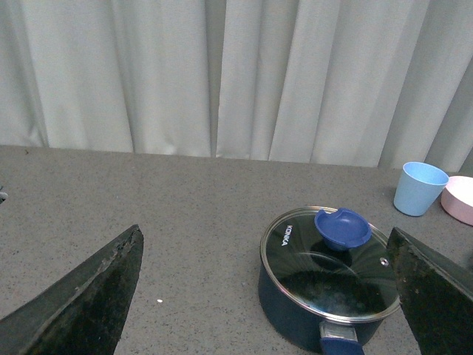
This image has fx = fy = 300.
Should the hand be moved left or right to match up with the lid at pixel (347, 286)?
Right
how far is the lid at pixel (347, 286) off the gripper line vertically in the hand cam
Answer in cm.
Down 18.7 centimetres
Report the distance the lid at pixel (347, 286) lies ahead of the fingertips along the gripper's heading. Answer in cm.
13.8 centimetres
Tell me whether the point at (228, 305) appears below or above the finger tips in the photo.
Below
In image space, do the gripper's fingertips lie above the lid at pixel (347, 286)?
Yes
